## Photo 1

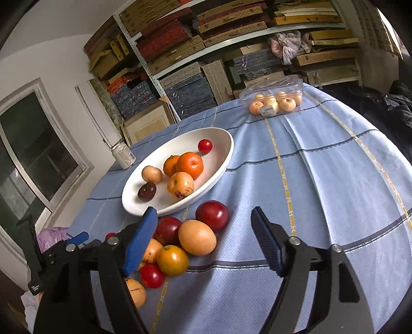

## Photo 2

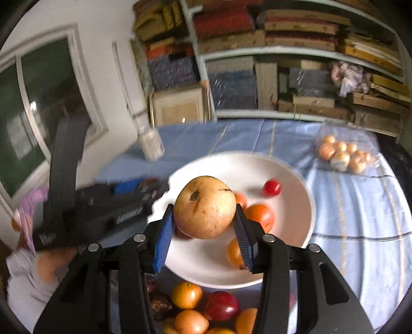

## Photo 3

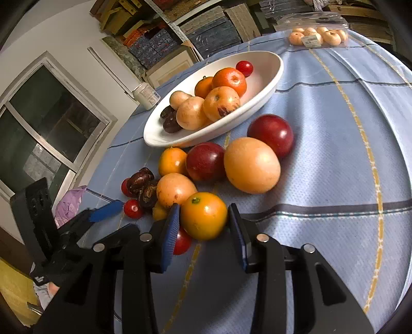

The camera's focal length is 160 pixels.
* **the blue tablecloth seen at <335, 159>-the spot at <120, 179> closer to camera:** The blue tablecloth seen at <335, 159>.
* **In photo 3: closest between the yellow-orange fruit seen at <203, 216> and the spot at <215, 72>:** The yellow-orange fruit seen at <203, 216>.
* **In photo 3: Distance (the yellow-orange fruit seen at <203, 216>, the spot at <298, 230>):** 6.8 centimeters.
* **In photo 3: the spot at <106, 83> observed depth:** 113.9 centimeters.
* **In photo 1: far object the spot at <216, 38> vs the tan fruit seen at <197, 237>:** The spot at <216, 38>.
